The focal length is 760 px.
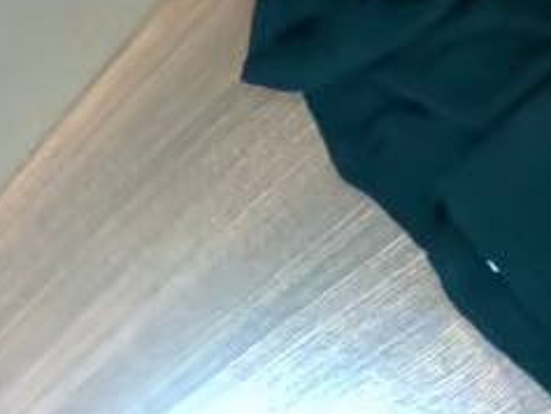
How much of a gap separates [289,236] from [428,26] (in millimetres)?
141

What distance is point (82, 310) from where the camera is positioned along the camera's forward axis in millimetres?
518

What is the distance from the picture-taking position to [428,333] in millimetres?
348

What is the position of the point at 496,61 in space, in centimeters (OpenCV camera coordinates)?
(9.2, -6.0, 30.2)

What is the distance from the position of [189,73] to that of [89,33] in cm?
8.0

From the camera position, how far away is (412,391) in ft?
1.150

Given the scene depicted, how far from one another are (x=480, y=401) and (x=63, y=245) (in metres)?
0.320

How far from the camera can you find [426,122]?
13.08 inches

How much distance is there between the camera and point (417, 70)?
0.335 meters

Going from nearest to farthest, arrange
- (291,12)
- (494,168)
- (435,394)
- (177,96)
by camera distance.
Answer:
(494,168), (435,394), (291,12), (177,96)

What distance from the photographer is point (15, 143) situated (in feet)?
1.852

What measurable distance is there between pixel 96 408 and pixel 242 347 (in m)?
0.129

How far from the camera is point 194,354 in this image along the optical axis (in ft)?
1.459

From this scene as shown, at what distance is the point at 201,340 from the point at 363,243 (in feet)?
0.400

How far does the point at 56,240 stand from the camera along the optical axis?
54.7 centimetres

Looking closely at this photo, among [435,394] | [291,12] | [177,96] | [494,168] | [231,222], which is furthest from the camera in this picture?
[177,96]

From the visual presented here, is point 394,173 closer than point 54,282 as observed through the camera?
Yes

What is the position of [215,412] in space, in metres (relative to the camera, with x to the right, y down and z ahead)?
(-0.031, 0.111, 0.430)

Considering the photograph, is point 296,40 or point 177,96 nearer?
point 296,40

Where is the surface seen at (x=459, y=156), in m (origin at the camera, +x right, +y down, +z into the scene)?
(0.077, -0.021, 0.308)

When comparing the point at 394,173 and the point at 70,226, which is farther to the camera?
the point at 70,226

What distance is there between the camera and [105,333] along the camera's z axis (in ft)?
1.635

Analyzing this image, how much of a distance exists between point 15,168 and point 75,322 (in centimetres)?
14.0
